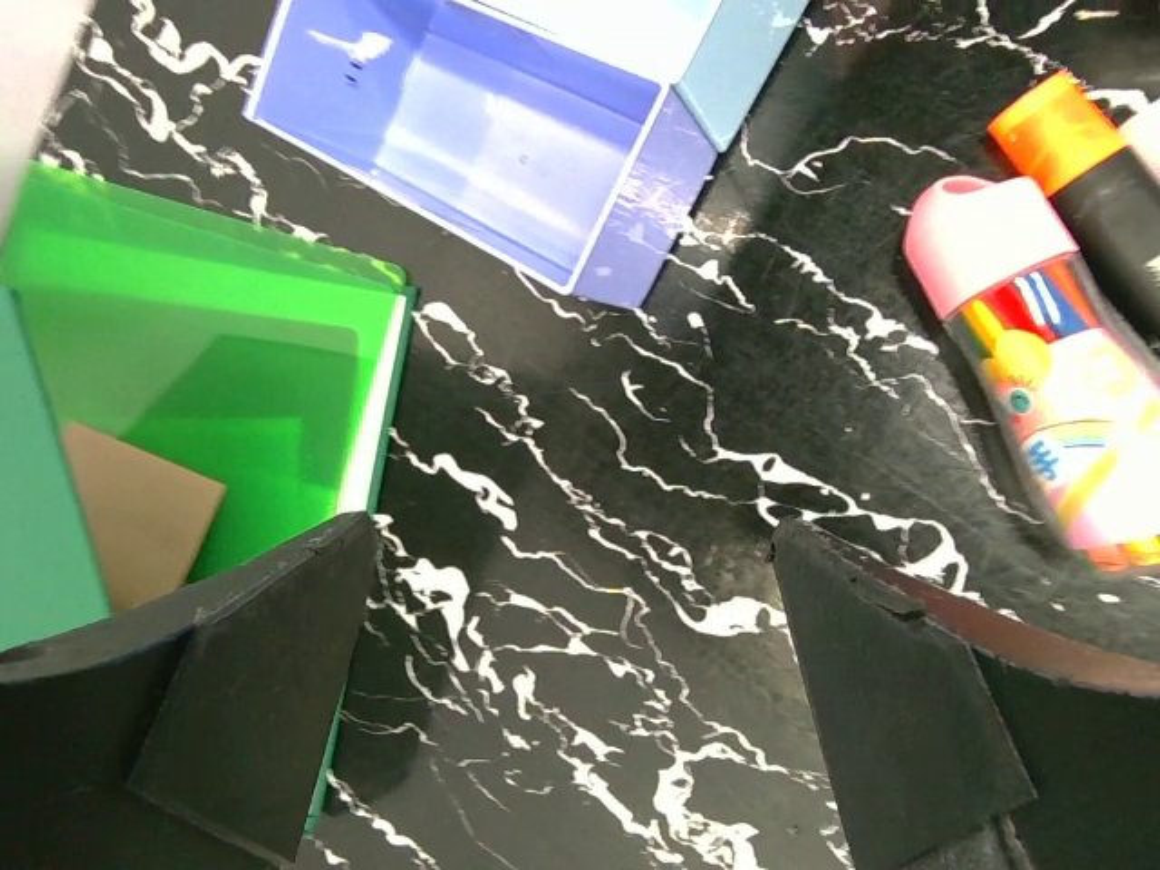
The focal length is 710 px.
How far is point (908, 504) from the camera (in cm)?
26.0
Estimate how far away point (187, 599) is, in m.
0.10
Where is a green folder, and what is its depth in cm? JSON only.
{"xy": [227, 345], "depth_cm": 38.7}
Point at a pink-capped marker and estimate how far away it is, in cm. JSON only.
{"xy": [1073, 397], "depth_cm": 20.5}
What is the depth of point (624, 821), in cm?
30.5
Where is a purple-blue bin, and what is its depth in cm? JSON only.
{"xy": [566, 162], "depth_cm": 30.8}
